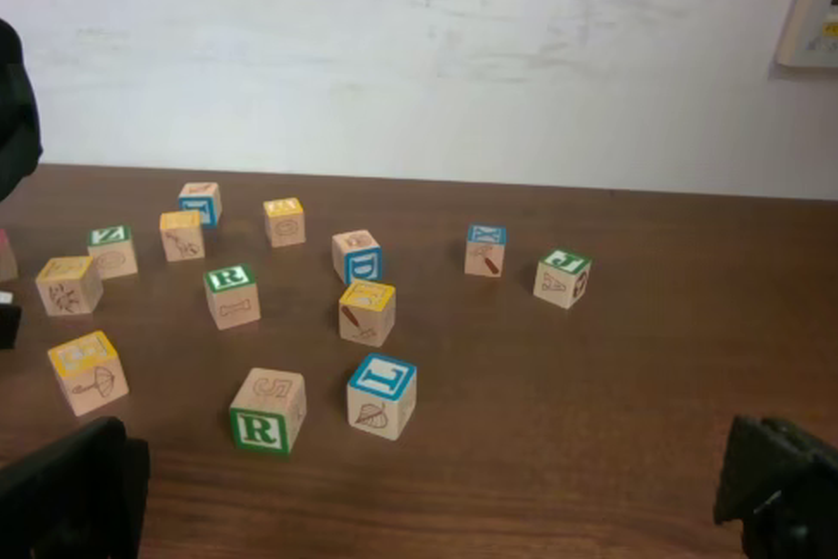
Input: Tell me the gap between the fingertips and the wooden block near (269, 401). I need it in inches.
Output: The wooden block near (269, 401) lies roughly 8.3 in from the fingertips.
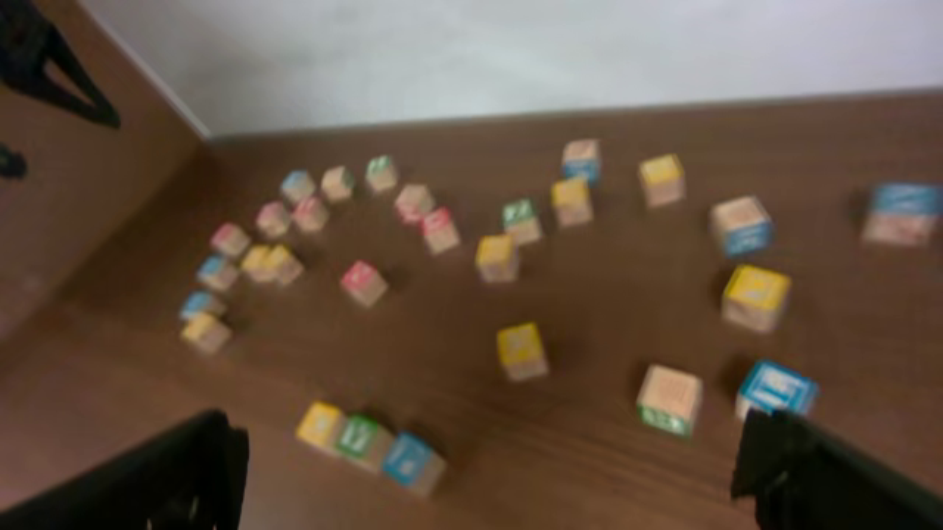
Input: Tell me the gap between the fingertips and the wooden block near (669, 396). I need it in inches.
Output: The wooden block near (669, 396) lies roughly 10.1 in from the fingertips.
